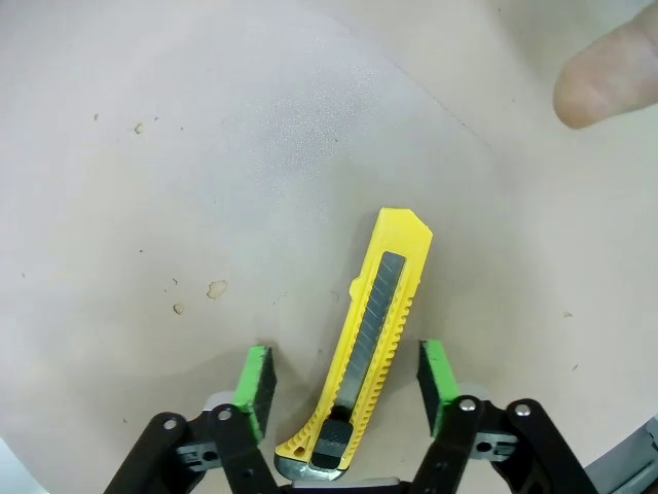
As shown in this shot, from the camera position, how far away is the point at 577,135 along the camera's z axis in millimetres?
131

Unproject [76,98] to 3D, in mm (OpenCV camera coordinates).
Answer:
(-120, -75, 137)

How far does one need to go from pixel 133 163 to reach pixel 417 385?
162 mm

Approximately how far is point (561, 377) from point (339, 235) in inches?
5.37

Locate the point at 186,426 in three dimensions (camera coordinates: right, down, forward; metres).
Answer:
(-0.041, 0.050, 0.095)

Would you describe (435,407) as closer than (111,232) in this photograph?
Yes

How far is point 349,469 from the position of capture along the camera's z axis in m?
0.176

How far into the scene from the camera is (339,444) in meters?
0.156

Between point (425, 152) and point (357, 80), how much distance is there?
3.8 cm

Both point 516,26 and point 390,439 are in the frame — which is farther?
point 390,439

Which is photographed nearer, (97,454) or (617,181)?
(617,181)

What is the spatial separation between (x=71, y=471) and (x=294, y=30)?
32.1 centimetres

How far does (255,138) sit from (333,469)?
0.157 metres

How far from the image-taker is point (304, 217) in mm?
146

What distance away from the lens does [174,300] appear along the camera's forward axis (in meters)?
0.157

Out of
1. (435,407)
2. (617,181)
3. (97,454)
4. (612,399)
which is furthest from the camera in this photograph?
(97,454)

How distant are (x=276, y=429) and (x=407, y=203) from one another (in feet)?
0.410

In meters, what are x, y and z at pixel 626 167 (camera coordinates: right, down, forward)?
(0.141, -0.042, 0.132)

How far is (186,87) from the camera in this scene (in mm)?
135

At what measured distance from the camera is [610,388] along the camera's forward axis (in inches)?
6.29

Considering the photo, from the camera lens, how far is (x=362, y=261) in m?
0.149

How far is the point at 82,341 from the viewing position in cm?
16.7

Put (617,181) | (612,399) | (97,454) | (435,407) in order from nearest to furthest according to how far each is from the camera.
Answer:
1. (435,407)
2. (617,181)
3. (612,399)
4. (97,454)
